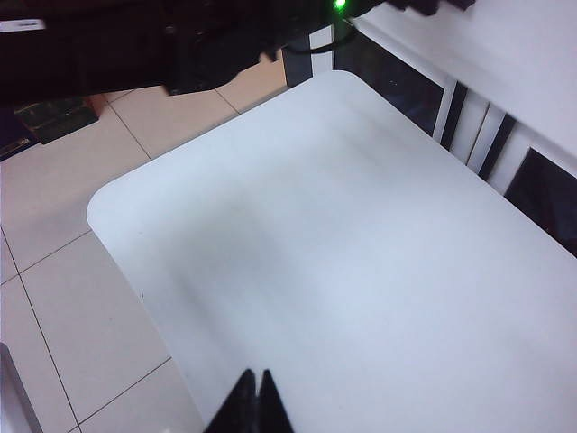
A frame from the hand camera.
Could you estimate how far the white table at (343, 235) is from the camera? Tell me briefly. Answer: About 0.522 meters from the camera.
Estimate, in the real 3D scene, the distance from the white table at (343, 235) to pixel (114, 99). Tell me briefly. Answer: approx 1.641 meters
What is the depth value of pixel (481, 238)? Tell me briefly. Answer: It's 0.502 meters away.
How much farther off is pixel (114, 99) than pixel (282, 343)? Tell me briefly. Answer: Close to 1.362 meters.
